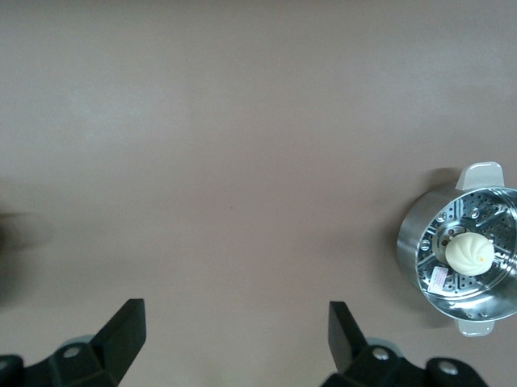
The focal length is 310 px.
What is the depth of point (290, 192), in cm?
58.2
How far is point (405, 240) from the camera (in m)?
0.563
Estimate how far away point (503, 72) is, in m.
0.545
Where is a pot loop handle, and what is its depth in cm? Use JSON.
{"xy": [480, 175], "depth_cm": 50.6}
